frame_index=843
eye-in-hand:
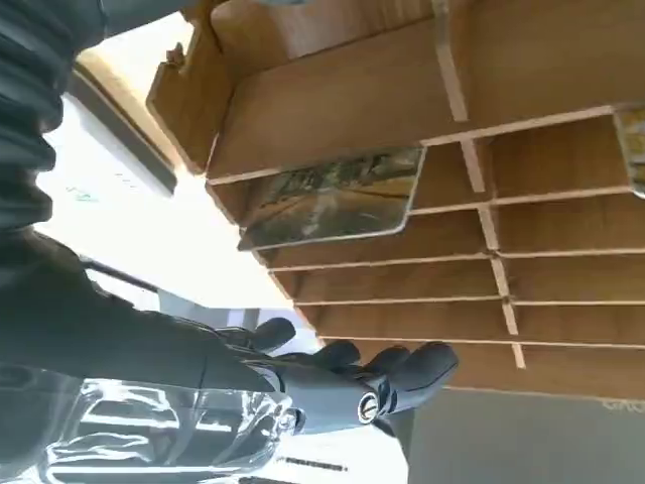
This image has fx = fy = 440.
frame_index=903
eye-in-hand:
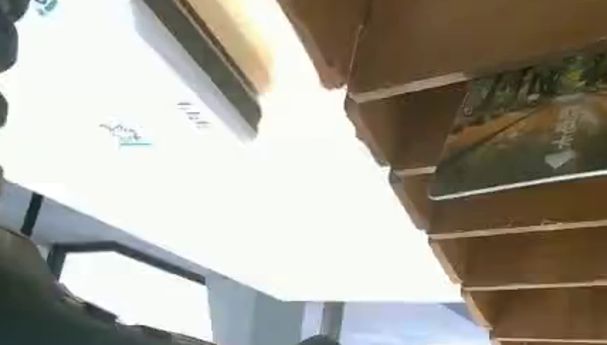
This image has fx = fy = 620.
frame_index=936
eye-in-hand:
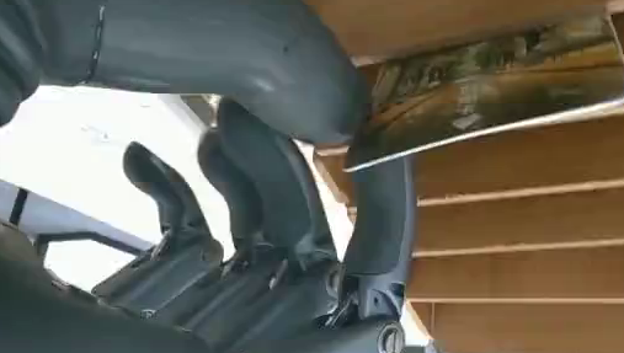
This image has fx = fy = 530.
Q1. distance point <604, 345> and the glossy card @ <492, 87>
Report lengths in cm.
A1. 12.4cm

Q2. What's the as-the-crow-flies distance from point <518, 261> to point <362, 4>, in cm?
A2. 10.3cm

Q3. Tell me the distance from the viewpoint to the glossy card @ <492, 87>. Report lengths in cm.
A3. 10.6cm

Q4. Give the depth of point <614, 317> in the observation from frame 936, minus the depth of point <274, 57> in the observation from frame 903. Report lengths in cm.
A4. -11.1cm

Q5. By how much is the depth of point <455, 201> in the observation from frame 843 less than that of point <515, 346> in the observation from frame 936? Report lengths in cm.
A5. 6.1cm

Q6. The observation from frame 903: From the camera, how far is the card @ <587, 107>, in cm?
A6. 10.2cm

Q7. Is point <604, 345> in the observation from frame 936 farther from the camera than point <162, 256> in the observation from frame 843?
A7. nope

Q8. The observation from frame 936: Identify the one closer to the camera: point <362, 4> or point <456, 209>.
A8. point <362, 4>

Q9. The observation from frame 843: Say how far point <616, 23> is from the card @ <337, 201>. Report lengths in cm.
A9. 8.6cm

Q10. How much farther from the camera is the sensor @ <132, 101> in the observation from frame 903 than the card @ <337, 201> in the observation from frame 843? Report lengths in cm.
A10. 17.4cm

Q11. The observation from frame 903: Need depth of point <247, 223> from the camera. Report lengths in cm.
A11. 51.5cm

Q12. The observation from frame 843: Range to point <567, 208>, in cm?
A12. 14.0cm

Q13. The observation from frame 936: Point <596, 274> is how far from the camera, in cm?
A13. 16.6cm

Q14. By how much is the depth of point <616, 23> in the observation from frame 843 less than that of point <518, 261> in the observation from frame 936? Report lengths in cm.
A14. 7.5cm

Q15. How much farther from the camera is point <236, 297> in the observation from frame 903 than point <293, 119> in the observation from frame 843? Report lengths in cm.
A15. 146.2cm

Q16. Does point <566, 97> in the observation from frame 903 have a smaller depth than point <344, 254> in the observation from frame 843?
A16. yep

